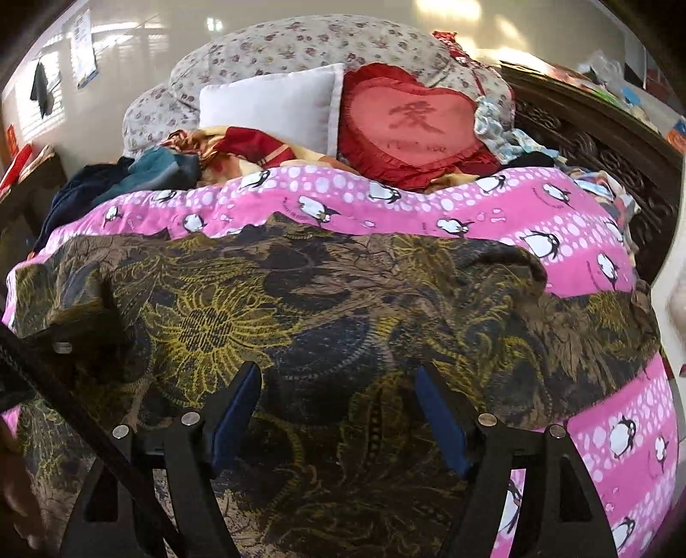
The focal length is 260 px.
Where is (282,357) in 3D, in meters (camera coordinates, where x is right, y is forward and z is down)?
(-0.031, 0.142, 0.034)

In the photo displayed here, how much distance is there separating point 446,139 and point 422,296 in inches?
20.19

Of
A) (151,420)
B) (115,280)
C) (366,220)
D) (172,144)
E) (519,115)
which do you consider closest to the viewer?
(151,420)

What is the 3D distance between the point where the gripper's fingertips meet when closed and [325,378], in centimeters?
1.4

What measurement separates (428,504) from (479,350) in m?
0.090

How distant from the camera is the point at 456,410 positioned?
7.8 centimetres

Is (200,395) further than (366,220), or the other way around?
(366,220)

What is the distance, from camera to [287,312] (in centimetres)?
15.2

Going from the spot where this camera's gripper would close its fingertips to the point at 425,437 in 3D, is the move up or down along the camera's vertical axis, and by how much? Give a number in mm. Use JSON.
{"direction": "down", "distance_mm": 38}

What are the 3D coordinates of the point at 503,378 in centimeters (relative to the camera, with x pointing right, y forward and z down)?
(9.5, 12.5, 4.8)

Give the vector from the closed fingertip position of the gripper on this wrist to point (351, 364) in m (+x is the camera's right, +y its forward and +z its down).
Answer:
(0.006, 0.010, 0.000)

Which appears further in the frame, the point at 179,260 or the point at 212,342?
the point at 179,260

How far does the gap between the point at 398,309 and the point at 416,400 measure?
0.176ft

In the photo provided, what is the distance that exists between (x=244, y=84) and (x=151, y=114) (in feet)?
1.209

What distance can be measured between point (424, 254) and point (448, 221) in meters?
0.184

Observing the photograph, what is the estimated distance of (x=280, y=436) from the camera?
12.7cm

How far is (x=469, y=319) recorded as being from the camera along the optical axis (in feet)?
0.460

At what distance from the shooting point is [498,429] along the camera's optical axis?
0.213 feet

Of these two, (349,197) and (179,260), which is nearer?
(179,260)

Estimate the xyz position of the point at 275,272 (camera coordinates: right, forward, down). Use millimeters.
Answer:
(-44, 181, -16)

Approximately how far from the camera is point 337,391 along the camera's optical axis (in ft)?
0.440

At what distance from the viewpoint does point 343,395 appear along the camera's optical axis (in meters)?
0.133

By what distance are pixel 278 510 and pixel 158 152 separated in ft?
2.512

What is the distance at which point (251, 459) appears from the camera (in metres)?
0.123

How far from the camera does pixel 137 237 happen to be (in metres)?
0.227

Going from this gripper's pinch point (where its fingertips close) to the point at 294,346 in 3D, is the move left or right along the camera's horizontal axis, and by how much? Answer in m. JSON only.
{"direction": "left", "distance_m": 0.025}

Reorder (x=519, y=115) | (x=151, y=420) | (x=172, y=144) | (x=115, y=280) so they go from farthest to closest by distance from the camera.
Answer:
1. (x=519, y=115)
2. (x=172, y=144)
3. (x=115, y=280)
4. (x=151, y=420)
